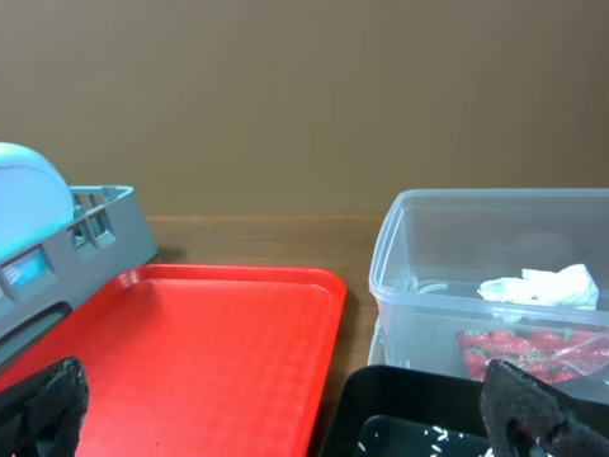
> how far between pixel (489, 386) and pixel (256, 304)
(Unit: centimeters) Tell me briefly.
Straight-line distance, pixel (489, 386) to pixel (256, 304): 36.2 centimeters.
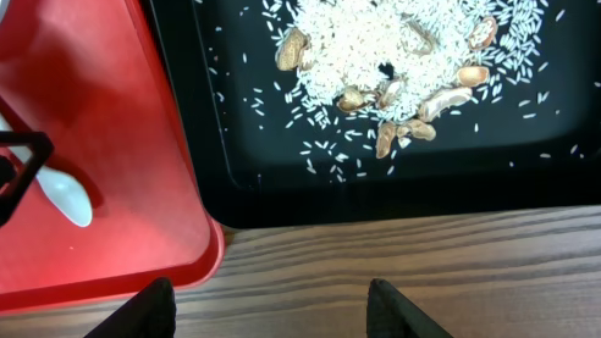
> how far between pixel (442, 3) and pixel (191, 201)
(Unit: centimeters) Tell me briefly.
Straight-line distance, pixel (442, 3) to pixel (191, 201): 21.7 centimeters.
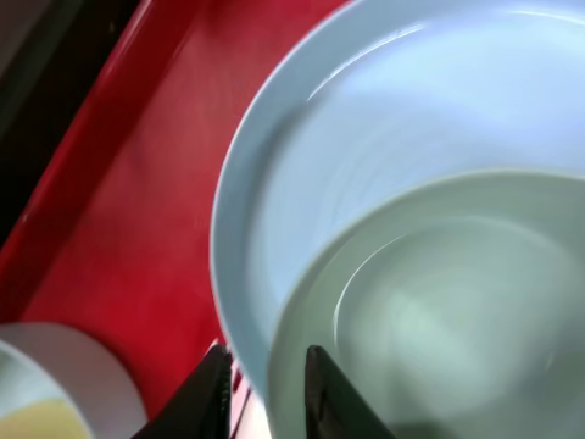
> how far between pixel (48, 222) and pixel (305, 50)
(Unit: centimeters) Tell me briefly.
Straight-line distance, pixel (48, 222) to pixel (305, 50): 12.9 centimeters.
